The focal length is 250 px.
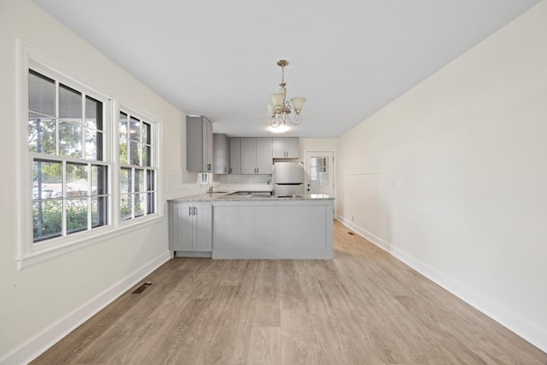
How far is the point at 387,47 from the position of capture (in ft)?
7.14

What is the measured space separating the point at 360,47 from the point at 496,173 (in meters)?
1.51

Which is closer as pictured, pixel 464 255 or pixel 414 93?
pixel 464 255

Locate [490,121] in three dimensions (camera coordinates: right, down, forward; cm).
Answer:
(178, -50, 208)

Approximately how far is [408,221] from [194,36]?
126 inches

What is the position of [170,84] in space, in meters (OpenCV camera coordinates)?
(-1.21, -1.16, 2.98)

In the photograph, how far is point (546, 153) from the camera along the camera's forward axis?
5.49ft

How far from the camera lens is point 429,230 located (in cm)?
289

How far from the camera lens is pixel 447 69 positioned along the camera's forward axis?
2548 mm

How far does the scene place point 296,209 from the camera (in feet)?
12.0

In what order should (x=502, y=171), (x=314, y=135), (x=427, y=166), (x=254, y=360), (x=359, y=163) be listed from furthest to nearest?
1. (x=314, y=135)
2. (x=359, y=163)
3. (x=427, y=166)
4. (x=502, y=171)
5. (x=254, y=360)

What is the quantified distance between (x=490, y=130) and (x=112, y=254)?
352 cm

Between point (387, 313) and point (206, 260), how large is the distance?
7.85ft

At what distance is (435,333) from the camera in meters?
1.89

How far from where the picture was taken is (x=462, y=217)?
238cm

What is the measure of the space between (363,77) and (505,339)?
8.45 ft

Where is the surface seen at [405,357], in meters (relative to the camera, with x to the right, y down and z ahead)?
(0.85, 1.12, 1.65)

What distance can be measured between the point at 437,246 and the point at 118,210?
335 centimetres

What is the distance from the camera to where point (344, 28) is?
1.90 meters

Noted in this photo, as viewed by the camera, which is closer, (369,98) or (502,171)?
(502,171)

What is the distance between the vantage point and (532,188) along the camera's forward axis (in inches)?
69.5

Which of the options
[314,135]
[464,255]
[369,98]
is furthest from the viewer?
[314,135]
